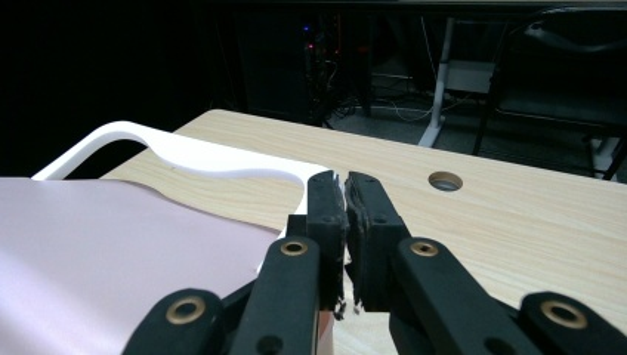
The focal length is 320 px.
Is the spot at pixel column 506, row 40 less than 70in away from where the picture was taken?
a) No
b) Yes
b
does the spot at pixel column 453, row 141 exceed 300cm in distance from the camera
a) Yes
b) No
b
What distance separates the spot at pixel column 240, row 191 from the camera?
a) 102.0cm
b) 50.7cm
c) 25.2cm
b
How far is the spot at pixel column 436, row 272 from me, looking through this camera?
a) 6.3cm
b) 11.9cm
a
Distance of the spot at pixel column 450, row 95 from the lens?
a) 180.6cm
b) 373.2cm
a
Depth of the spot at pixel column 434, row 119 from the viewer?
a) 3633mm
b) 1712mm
b
